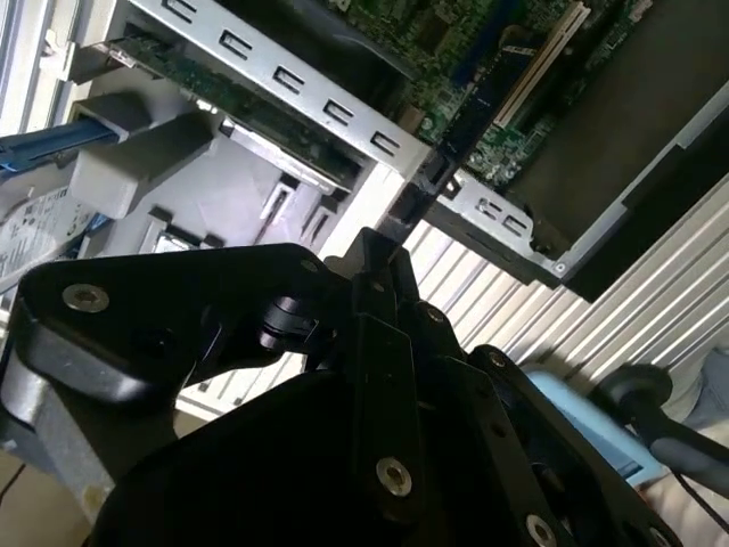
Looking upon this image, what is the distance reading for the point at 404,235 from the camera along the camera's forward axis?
147mm

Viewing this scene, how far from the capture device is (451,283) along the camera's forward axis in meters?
0.407

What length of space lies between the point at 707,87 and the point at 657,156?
68 mm

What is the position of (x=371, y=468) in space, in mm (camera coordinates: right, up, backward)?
(1, -27, -62)

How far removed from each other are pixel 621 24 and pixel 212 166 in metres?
0.307

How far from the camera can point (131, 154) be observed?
0.770ft

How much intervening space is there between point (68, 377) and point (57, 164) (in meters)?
0.254

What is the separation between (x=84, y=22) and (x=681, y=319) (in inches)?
20.56

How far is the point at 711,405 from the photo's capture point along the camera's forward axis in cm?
77.7

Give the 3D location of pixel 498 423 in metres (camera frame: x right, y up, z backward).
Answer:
(0.025, -0.028, -0.082)

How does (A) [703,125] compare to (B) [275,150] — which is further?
(B) [275,150]

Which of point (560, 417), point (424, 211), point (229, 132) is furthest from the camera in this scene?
point (229, 132)

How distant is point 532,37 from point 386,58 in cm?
17.7

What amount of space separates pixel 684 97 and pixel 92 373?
0.939 ft

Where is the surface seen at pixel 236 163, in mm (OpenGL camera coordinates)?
(-98, 85, -348)

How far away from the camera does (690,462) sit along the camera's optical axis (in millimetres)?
396

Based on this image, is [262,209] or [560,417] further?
[262,209]

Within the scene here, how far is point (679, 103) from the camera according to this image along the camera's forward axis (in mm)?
233

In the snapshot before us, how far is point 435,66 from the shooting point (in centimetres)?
31.3

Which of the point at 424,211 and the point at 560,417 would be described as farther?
the point at 424,211

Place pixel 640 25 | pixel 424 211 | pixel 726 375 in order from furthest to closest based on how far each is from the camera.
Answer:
pixel 726 375 → pixel 640 25 → pixel 424 211

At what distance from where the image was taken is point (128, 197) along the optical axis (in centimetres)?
22.1

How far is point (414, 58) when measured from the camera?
311mm
